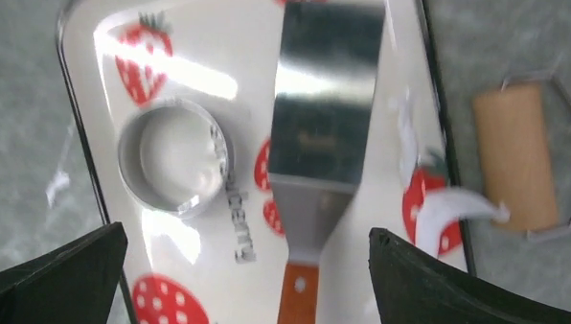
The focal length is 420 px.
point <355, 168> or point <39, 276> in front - Point <39, 276>.
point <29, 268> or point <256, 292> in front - Point <29, 268>.
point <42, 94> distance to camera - 33.0 cm.
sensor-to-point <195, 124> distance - 32.0 cm.
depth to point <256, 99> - 31.7 cm.
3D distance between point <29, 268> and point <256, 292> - 24.8 cm.
